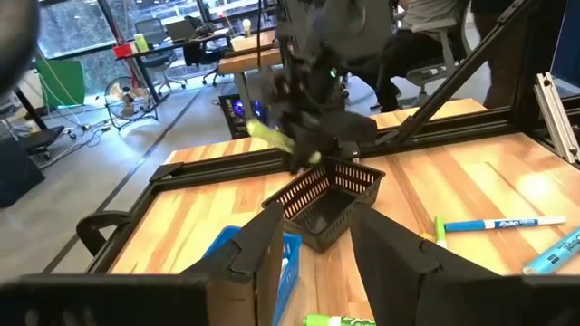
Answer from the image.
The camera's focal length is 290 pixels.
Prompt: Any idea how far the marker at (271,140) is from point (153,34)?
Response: about 166.0 inches

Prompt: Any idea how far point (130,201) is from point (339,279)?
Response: about 93.4 inches

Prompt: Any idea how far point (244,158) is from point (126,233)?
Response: about 10.3 inches

